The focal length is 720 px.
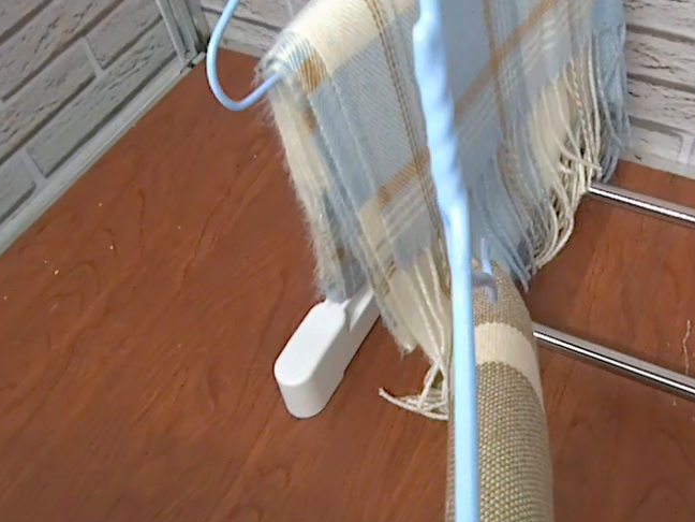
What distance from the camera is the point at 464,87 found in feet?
1.564

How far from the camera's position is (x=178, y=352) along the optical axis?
64.5 cm

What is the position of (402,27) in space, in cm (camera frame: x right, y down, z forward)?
(3.4, -11.8, 40.9)

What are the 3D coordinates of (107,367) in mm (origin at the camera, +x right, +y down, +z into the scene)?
(-192, 86, 648)

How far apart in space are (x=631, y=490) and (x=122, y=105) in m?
0.704

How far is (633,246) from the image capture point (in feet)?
2.044

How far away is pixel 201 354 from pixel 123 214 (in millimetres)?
198

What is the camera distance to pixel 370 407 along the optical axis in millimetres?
573

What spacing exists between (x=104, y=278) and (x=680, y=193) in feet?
1.807

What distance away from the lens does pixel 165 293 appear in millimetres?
692

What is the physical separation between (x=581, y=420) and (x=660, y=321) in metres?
0.113

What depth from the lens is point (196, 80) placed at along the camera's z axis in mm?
890

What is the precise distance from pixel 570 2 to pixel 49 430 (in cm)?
51.5

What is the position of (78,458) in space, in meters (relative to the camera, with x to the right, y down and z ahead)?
(-0.200, 0.145, 0.597)

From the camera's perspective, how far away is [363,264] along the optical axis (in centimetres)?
46.1

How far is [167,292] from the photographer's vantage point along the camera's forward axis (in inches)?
27.23

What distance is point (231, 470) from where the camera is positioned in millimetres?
562

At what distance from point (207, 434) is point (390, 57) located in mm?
320
